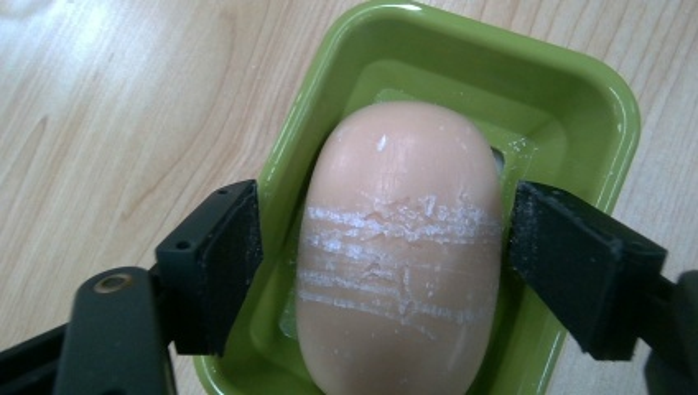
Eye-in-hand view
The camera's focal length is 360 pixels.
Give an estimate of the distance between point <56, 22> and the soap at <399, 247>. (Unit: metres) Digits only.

0.188

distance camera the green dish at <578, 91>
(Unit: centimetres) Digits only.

10.0

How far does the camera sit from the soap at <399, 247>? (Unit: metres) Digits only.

0.084

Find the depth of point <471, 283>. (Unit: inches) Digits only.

3.3

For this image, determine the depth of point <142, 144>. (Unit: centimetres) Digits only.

14.9

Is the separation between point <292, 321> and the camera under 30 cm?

yes

